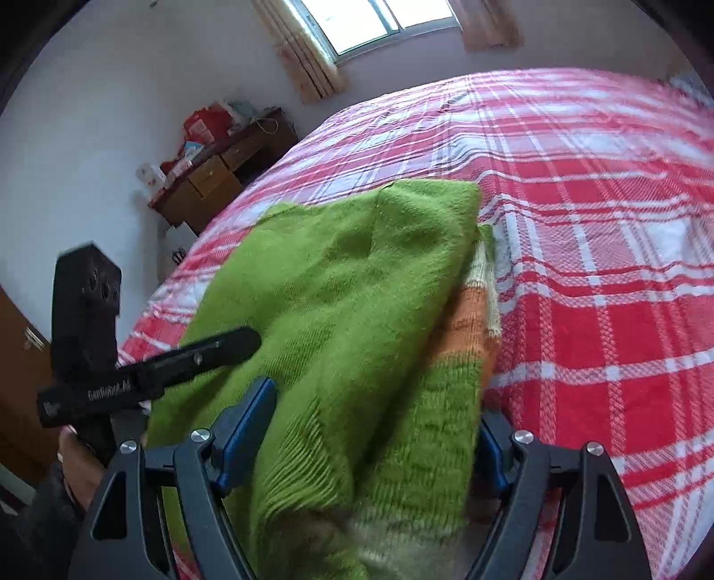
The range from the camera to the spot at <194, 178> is 1.260 meters.
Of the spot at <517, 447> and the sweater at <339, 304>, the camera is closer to the spot at <517, 447>.
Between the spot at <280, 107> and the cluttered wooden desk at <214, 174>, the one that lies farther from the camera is the spot at <280, 107>.
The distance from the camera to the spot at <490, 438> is 0.074 meters.
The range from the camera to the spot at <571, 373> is 0.088 meters.
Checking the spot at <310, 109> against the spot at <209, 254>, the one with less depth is the spot at <209, 254>.
